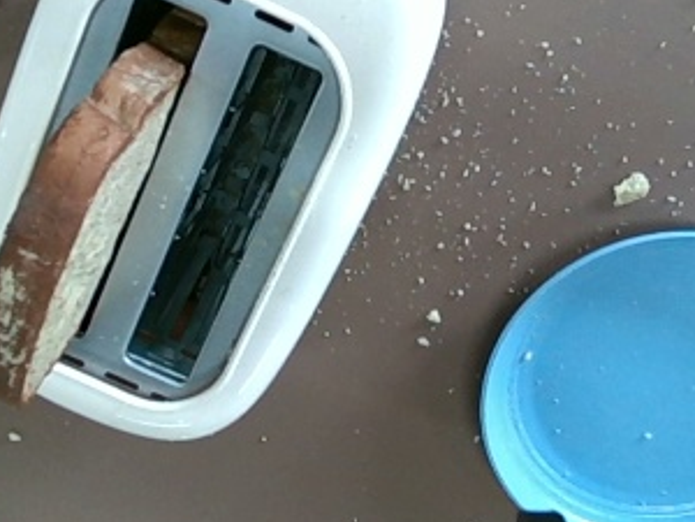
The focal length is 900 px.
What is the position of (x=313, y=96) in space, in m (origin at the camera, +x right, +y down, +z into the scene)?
(-0.011, -0.055, 0.296)

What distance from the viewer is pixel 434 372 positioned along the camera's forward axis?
1.662ft

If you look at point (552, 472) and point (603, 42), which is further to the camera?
point (552, 472)

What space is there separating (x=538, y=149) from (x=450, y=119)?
47 millimetres

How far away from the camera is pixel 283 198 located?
30.6 cm

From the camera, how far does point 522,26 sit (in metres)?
0.432

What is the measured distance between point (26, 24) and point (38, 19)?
16.9 centimetres

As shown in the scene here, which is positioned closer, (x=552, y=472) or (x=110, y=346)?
(x=110, y=346)

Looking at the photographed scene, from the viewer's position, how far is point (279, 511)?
548mm

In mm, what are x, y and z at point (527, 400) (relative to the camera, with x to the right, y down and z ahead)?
(98, 75, 503)

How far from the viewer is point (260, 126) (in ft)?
0.994

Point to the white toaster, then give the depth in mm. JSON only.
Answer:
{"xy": [374, 68], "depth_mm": 285}

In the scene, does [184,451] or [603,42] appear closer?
[603,42]

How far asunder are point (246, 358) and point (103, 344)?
0.179ft

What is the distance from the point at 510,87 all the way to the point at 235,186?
18.9 cm

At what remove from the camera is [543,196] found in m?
0.464

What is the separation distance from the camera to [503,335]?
47.1cm

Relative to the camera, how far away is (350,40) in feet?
0.921

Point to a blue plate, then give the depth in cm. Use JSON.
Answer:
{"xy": [679, 397], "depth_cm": 49.8}
